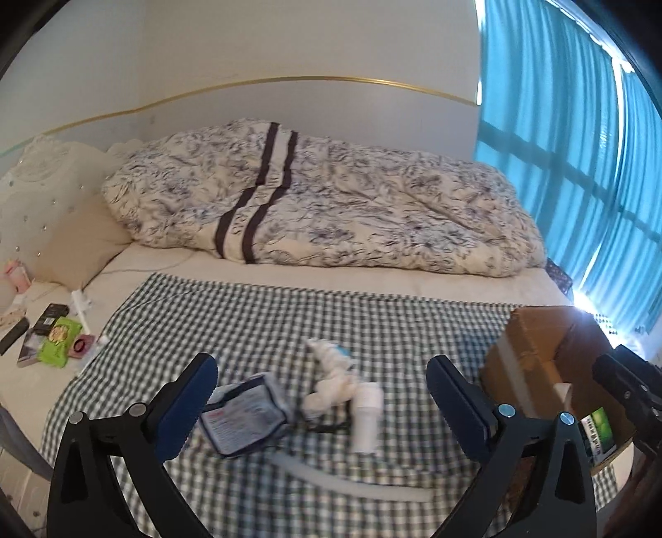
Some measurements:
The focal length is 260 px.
**Depth order question: does pixel 170,323 come after the floral duvet near 323,199 going away from the camera?
Options: No | Yes**
No

**Which of the two, pixel 224,113 or the pouch near 244,416, is further from the camera?
Options: pixel 224,113 | the pouch near 244,416**
pixel 224,113

**Is pixel 202,270 in front of pixel 329,302, as seen from the camera?
Options: Yes | No**
No

**Pixel 294,239 is how far from the camera?
Options: 25.2 in | 17.8 in**
25.2 in

**Estimate, in the real 3D scene, the distance from the floral duvet near 323,199 to pixel 170,323.
Options: 80.5 in | 24.2 in | 44.1 in | 13.3 in**
24.2 in

**Compute the norm of the vector from pixel 202,270 to the pouch near 244,416.
Options: 146.6 in | 36.2 in | 18.0 in | 72.8 in**
18.0 in

**What's the depth of pixel 122,250 in this frame?
Options: 181.9 in | 27.9 in | 52.1 in | 97.3 in**
27.9 in

